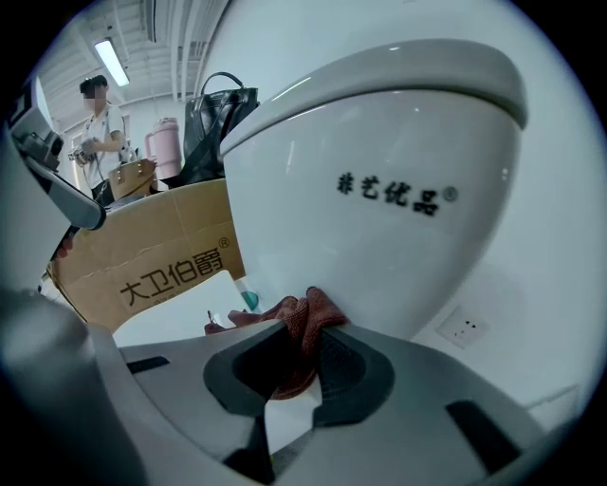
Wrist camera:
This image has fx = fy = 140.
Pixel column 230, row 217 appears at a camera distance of 39.4 cm.
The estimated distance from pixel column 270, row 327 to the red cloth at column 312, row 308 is 3.3 cm.
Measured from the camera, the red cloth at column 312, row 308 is 10.2 cm away.
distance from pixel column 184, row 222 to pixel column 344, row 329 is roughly 42.4 cm
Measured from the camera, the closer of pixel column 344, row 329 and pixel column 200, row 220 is pixel column 344, row 329.
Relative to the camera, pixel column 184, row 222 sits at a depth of 31.1 cm.
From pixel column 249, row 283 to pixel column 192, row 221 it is 22.9 cm.
